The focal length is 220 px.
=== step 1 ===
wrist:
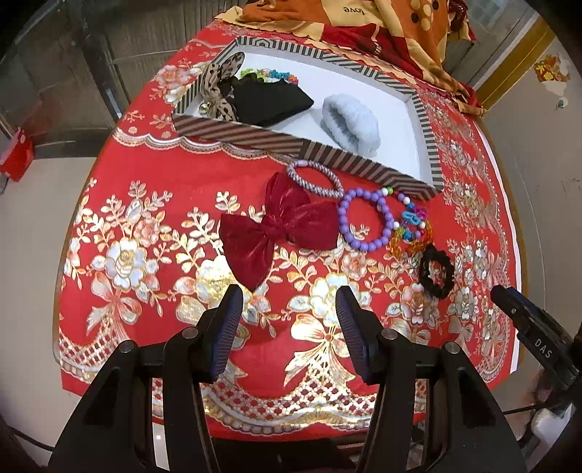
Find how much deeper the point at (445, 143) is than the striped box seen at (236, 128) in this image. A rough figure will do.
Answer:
12 centimeters.
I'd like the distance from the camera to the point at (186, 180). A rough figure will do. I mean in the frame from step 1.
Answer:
21 centimeters.
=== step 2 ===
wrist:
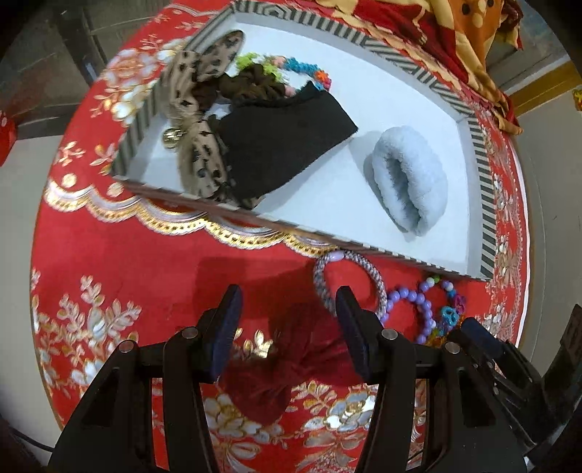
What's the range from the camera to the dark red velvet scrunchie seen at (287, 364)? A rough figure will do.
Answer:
12 centimeters.
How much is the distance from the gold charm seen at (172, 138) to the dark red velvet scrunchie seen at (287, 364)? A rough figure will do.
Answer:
16 centimeters.
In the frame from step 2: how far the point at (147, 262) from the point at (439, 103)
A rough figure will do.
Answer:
36 centimeters.
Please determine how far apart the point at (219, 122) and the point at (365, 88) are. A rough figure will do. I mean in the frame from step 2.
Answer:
17 centimeters.
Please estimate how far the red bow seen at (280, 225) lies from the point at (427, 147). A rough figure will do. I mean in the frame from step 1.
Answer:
25 centimeters.
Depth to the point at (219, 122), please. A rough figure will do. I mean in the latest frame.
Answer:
10 centimeters.
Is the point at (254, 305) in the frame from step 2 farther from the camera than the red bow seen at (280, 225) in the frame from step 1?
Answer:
No.
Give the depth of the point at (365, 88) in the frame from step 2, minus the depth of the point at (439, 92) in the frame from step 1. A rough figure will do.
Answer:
-21 centimeters.
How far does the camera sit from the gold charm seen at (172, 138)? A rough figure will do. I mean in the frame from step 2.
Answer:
12 centimeters.
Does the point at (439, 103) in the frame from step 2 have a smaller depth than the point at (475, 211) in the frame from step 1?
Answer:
Yes.
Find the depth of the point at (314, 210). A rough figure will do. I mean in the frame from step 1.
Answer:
20 centimeters.
